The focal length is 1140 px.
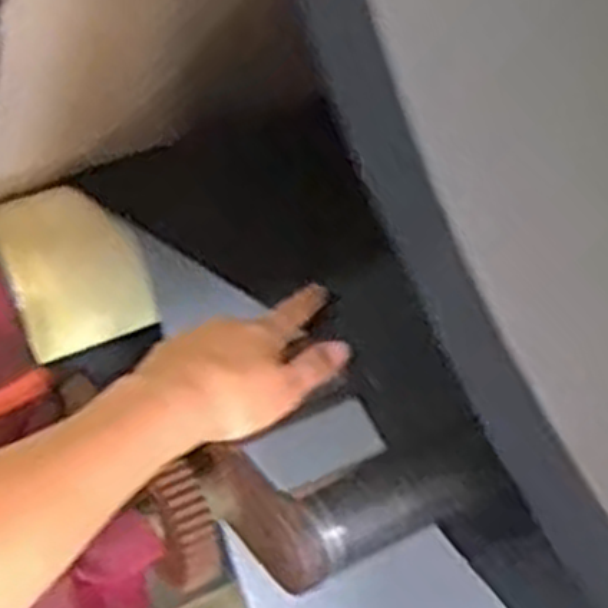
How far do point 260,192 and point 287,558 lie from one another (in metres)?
0.457

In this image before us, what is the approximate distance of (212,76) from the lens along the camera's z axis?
0.864 m

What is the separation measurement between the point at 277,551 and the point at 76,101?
0.392 metres

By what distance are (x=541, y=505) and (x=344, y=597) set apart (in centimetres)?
36.7

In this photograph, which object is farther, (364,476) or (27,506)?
(364,476)

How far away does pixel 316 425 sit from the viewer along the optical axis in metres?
0.663

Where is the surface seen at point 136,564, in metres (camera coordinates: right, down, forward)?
(-0.085, 0.132, 0.563)

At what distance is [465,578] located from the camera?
1.000m

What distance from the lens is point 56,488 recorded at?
1.564ft

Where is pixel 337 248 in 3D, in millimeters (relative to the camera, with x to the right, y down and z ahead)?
(28, -47, 1011)

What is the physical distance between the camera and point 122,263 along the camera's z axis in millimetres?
824

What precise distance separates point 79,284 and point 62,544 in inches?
14.48

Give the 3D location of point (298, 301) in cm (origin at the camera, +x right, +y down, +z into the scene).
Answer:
(-0.3, -0.1, 67.5)

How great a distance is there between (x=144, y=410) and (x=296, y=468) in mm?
139

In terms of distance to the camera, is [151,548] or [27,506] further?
[151,548]

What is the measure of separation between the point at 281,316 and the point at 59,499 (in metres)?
0.223

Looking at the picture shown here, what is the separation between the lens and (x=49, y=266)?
80.4cm

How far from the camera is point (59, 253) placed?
804mm

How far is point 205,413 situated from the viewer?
560 mm

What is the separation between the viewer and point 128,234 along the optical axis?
2.684 feet
